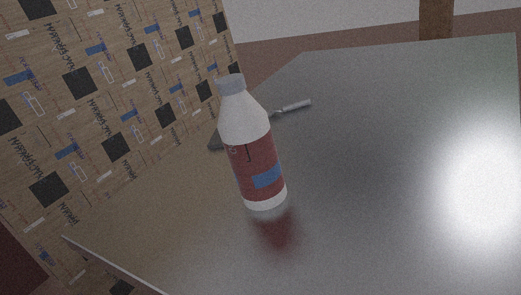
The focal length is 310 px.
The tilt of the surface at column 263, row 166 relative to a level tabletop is 90°.
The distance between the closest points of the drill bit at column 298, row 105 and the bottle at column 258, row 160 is 7.6 in.
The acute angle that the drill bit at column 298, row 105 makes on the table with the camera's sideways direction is 11°.
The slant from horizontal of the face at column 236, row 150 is 90°.
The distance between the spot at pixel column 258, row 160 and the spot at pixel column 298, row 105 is 11.0 in.
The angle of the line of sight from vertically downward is 61°.
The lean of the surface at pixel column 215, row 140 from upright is 90°.
